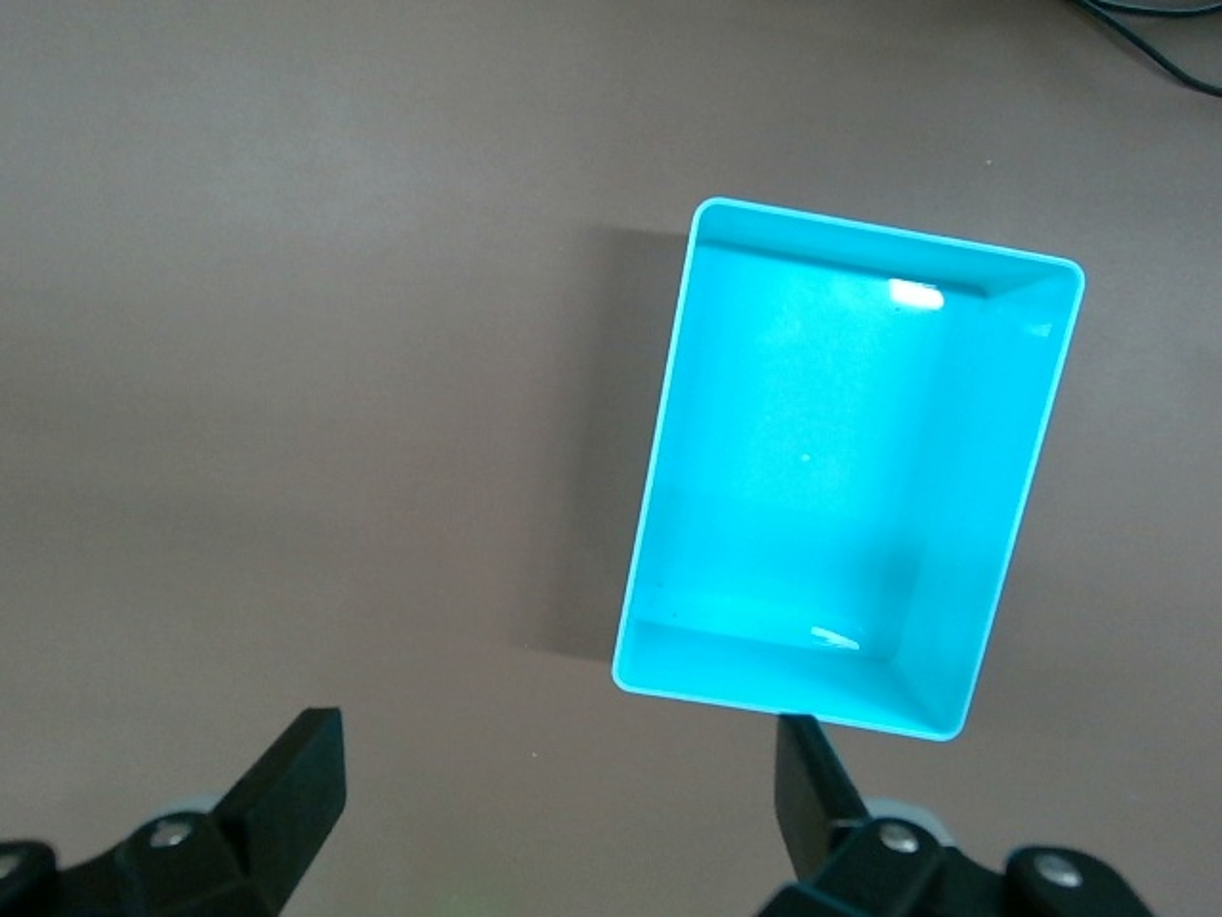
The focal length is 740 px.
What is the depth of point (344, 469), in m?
0.573
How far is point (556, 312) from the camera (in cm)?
55.0
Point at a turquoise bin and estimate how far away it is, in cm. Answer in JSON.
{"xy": [863, 373], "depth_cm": 55.5}
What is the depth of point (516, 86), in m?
0.523
